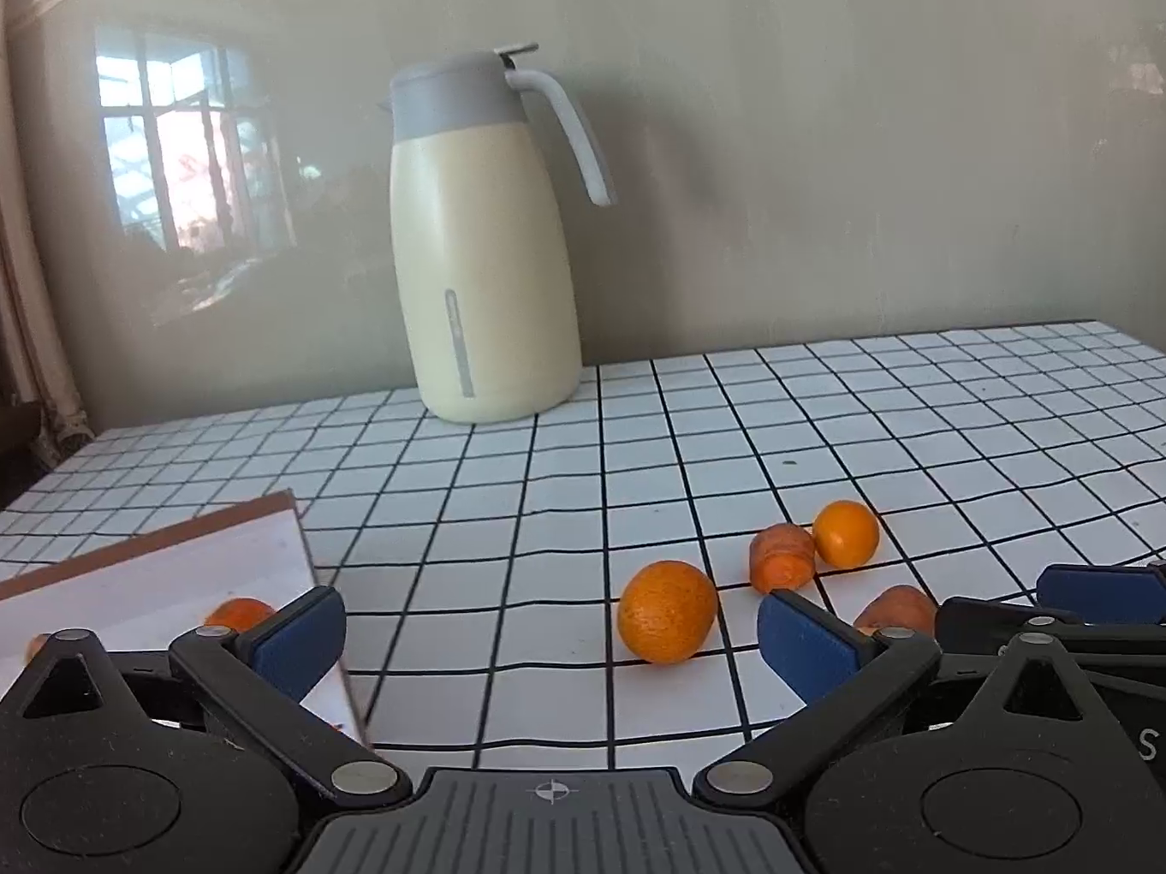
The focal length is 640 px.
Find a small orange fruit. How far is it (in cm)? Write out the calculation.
Pixel: (669, 603)
Edges: (641, 658), (691, 565)
Apparent size = √((691 − 641)² + (658 − 565)²) = 106 px
Actual size ≈ 3.9 cm
Depth = focal length × actual size ÷ apparent size = 640 × 3.9 ÷ 106 = 23.5 cm
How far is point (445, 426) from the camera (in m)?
0.493
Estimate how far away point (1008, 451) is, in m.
0.328
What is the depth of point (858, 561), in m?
0.259
